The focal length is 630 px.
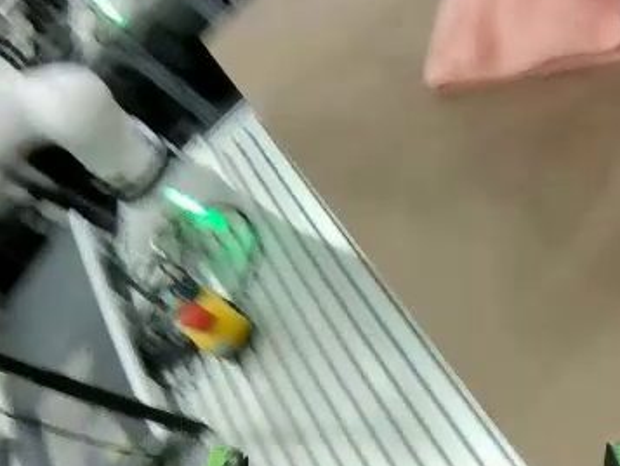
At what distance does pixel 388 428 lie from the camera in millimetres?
751

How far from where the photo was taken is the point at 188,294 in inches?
40.95

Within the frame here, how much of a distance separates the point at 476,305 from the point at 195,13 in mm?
1932

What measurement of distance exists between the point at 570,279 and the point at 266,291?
1.714 ft

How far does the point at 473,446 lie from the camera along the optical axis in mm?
678

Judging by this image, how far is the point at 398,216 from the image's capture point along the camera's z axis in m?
0.705

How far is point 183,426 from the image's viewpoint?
0.817 metres

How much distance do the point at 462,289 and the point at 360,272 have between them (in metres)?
0.277

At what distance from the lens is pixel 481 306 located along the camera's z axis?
596mm

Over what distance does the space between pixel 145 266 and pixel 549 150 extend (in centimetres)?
75.9

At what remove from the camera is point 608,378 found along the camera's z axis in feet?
1.619

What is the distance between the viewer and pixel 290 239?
38.98 inches

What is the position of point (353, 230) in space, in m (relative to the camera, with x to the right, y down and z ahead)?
(0.050, -0.003, 0.734)

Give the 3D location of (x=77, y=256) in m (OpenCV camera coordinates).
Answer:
(-0.491, 0.041, 1.262)

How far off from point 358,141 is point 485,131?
17.3 cm

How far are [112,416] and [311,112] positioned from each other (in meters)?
0.585

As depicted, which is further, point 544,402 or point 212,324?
point 212,324

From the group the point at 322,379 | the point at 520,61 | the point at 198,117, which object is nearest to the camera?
the point at 520,61

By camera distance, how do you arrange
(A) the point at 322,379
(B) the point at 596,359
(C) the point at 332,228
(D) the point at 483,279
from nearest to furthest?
(B) the point at 596,359 < (D) the point at 483,279 < (A) the point at 322,379 < (C) the point at 332,228

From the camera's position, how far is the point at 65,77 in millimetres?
877

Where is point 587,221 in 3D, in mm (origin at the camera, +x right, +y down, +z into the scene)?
(269, -14, 569)

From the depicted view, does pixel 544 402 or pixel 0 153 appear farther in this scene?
pixel 0 153

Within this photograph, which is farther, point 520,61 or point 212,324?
point 212,324
